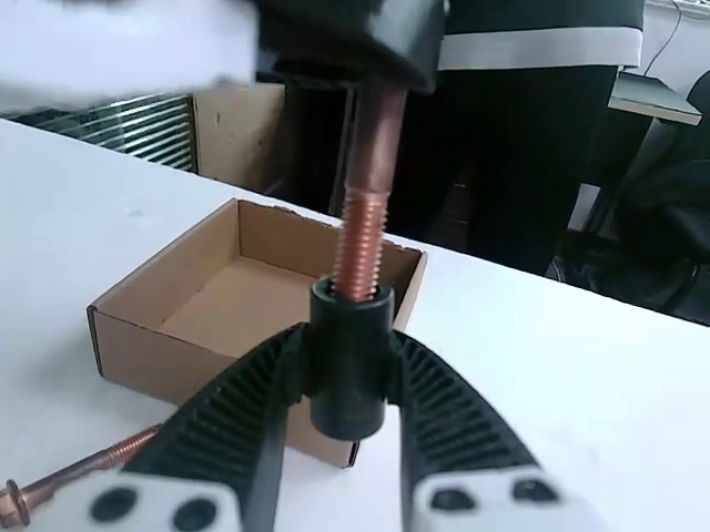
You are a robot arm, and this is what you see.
- 3D distance between point (563, 298) and point (657, 505): 195 millimetres.
- 3D distance between point (301, 150) and point (52, 251): 1470 millimetres.
- 3D distance between point (138, 369) and point (645, 346): 365 millimetres.
- point (301, 150) z-depth: 1787 millimetres.
- depth of point (563, 298): 436 millimetres.
- depth at point (645, 346): 396 millimetres.
- which nearer point (418, 310) vs point (138, 369): Point (138, 369).
- point (657, 505) distance from viewpoint: 270 millimetres.
